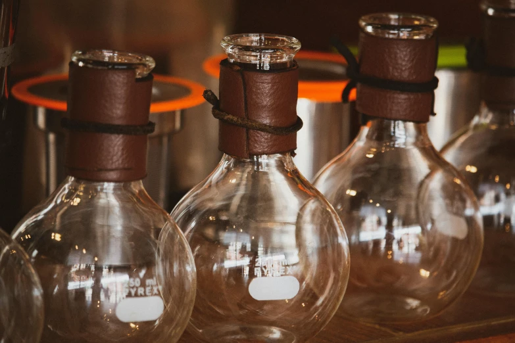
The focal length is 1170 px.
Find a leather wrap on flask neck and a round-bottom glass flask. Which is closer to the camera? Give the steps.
Leather wrap on flask neck: at (107, 110), depth ~ 47.6 cm
Round-bottom glass flask: at (401, 189), depth ~ 56.1 cm
Depths: 47.6 < 56.1
Closer to the camera: leather wrap on flask neck
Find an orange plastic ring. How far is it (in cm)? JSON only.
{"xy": [154, 106], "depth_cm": 68.0}
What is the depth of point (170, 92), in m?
0.717
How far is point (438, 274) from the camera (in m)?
0.566
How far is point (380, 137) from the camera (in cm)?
56.6
